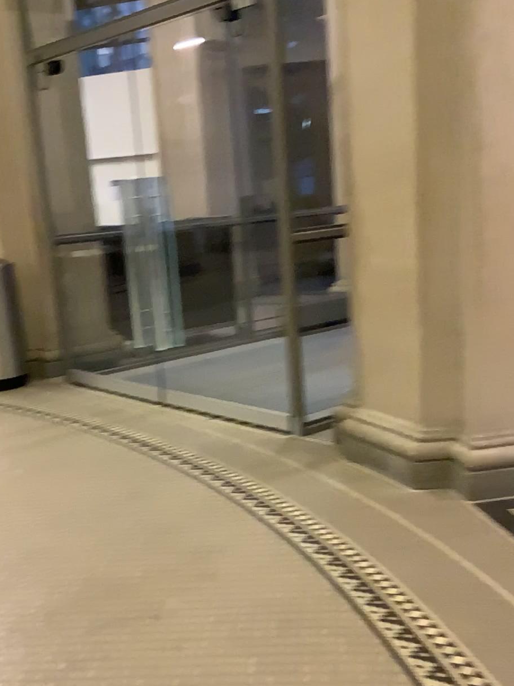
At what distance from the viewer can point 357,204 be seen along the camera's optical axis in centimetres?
431

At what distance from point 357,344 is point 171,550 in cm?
148

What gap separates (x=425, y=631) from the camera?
2.81 meters

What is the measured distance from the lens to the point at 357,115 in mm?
4207

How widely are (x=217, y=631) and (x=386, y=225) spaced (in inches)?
82.3

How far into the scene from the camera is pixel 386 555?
3.42 m

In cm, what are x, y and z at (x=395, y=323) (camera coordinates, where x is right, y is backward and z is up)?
(65, -426, 9)

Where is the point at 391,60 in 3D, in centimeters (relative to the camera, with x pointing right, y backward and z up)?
(58, -397, 121)

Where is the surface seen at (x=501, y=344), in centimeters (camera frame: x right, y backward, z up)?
(108, -399, -1)

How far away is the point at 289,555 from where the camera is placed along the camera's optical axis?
3.48 meters

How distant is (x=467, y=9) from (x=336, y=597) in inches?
93.4

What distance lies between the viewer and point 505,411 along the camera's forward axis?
4057 millimetres

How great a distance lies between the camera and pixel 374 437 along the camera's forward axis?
4.40m

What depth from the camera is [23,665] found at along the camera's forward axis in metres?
2.74

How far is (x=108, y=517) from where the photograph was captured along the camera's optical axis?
13.2 ft
